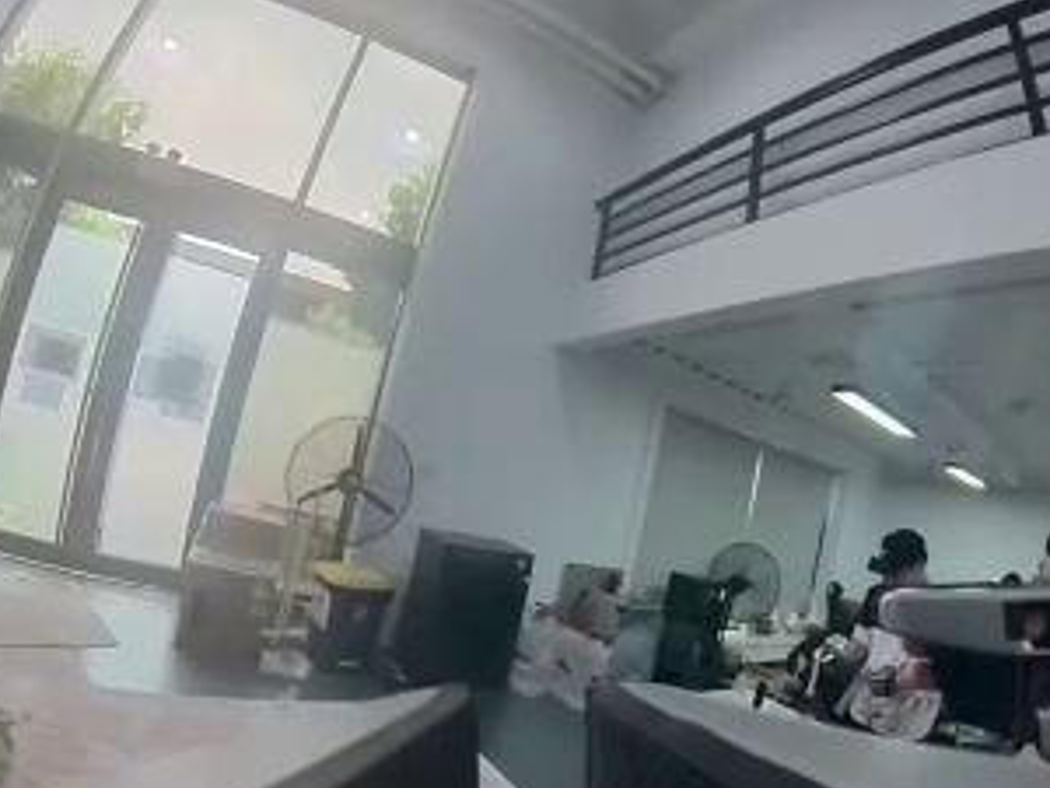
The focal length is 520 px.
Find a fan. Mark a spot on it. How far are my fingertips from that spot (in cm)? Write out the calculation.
Where the fingertips would meet: pixel (557, 667), depth ≈ 11.0 cm
Fan: pixel (344, 467), depth ≈ 306.7 cm
Ahead = object depth − fingertip depth = 306.7 − 11.0 = 295.7 cm
Right of the fingertips ≈ -107.8 cm
Down from the fingertips ≈ 19.4 cm
Straight-line distance = √(ahead² + right² + down²) = √(295.7² + (-107.8)² + 19.4²) = 315.3 cm
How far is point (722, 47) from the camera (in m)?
3.427
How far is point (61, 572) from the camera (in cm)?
259.6
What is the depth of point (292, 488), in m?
2.907
